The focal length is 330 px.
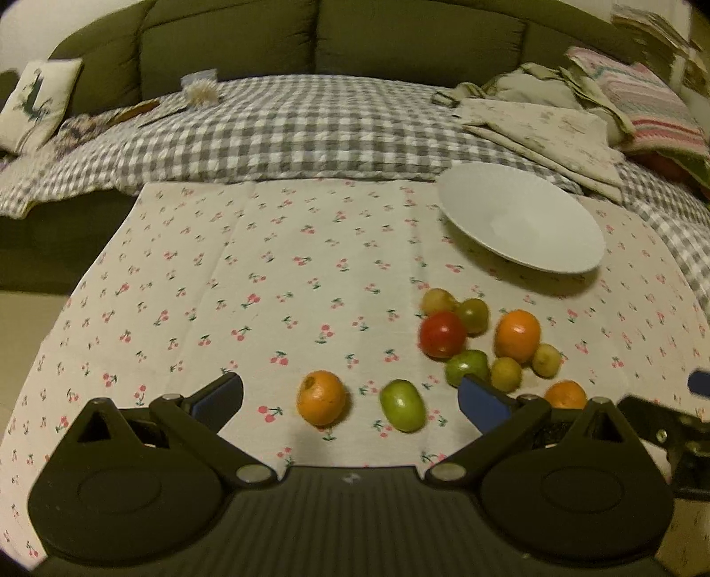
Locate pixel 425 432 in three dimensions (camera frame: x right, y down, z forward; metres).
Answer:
(0.050, 0.090, 0.207)

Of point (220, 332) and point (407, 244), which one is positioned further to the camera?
point (407, 244)

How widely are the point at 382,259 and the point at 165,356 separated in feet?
0.715

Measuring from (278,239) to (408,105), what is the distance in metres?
0.384

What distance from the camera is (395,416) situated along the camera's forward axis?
200mm

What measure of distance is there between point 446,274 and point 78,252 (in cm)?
66.9

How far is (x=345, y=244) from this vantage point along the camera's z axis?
1.101ft

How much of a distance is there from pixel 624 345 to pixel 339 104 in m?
0.521

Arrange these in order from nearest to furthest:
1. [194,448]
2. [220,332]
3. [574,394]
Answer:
[194,448] → [574,394] → [220,332]

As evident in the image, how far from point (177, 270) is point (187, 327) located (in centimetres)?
8.0

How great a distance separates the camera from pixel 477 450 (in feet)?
0.221

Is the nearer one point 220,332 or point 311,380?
point 311,380

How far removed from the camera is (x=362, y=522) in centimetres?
4.7

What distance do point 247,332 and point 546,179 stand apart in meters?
0.447

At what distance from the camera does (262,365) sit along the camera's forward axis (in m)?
0.243

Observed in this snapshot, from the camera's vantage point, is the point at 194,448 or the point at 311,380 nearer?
the point at 194,448

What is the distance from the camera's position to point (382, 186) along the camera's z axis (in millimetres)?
410

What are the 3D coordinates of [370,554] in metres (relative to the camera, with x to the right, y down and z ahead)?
(0.003, 0.040, 0.040)

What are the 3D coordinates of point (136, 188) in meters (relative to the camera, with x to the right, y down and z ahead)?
(-0.335, -0.172, 0.419)

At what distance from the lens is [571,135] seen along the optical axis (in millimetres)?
468

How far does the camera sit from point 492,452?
0.066m

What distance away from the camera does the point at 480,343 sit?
257 millimetres

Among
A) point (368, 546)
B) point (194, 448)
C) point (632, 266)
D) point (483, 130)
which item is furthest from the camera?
point (483, 130)
